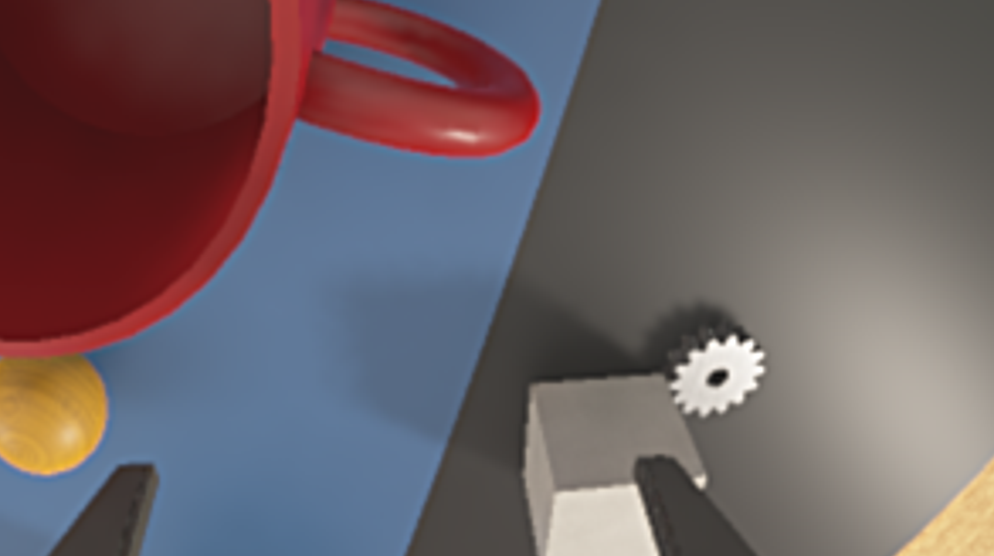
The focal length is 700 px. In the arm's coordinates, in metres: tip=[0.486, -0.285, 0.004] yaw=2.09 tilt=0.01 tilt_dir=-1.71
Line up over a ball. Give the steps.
Ball: pixel (42, 411)
Where the gripper would land: (394, 261)
Gap right in the picture ~ -0.097 m
Gap up in the picture ~ -0.024 m
Picture right, in the arm's axes = (cos(yaw), sin(yaw)) = (cos(2.09), sin(2.09)) = (-0.496, 0.868)
Picture up, in the arm's axes = (-sin(yaw), cos(yaw)) = (-0.868, -0.496)
Move = gap right * picture right + gap up * picture up = -0.097 * (-0.496, 0.868) + (-0.024) * (-0.868, -0.496) = (0.069, -0.072) m
New position = tip + move = (0.486, -0.285) + (0.069, -0.072) = (0.555, -0.357) m
Length of the move = sqrt(0.069**2 + (-0.072)**2) = 0.100 m
Lined up before moving (within 0.02 m)? 0.100 >= 0.02, so no
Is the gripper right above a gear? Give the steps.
Gear: pixel (703, 357)
Where the gripper would land: (394, 261)
Gap right in the picture ~ 0.094 m
Gap up in the picture ~ -0.029 m
Picture right, in the arm's axes = (cos(yaw), sin(yaw)) = (cos(2.09), sin(2.09)) = (-0.496, 0.868)
Picture up, in the arm's axes = (-sin(yaw), cos(yaw)) = (-0.868, -0.496)
Move = gap right * picture right + gap up * picture up = 0.094 * (-0.496, 0.868) + (-0.029) * (-0.868, -0.496) = (-0.021, 0.096) m
New position = tip + move = (0.486, -0.285) + (-0.021, 0.096) = (0.465, -0.189) m
Length of the move = sqrt((-0.021)**2 + 0.096**2) = 0.098 m
Lined up (within 0.02 m)? 0.098 >= 0.02, so no
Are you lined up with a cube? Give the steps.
Cube: pixel (595, 469)
Where the gripper would land: (394, 261)
Gap right in the picture ~ 0.055 m
Gap up in the picture ~ -0.045 m
Picture right, in the arm's axes = (cos(yaw), sin(yaw)) = (cos(2.09), sin(2.09)) = (-0.496, 0.868)
Picture up, in the arm's axes = (-sin(yaw), cos(yaw)) = (-0.868, -0.496)
Move = gap right * picture right + gap up * picture up = 0.055 * (-0.496, 0.868) + (-0.045) * (-0.868, -0.496) = (0.012, 0.070) m
New position = tip + move = (0.486, -0.285) + (0.012, 0.070) = (0.498, -0.215) m
Length of the move = sqrt(0.012**2 + 0.070**2) = 0.071 m
Lined up (within 0.02 m)? 0.071 >= 0.02, so no
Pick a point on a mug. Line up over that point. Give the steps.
Mug: pixel (49, 18)
Where the gripper would land: (394, 261)
Gap right in the picture ~ -0.080 m
Gap up in the picture ~ 0.072 m
Picture right, in the arm's axes = (cos(yaw), sin(yaw)) = (cos(2.09), sin(2.09)) = (-0.496, 0.868)
Picture up, in the arm's axes = (-sin(yaw), cos(yaw)) = (-0.868, -0.496)
Move = gap right * picture right + gap up * picture up = -0.080 * (-0.496, 0.868) + 0.072 * (-0.868, -0.496) = (-0.023, -0.105) m
New position = tip + move = (0.486, -0.285) + (-0.023, -0.105) = (0.463, -0.390) m
Length of the move = sqrt((-0.023)**2 + (-0.105)**2) = 0.107 m
Lined up before moving (within 0.02 m)? 0.107 >= 0.02, so no
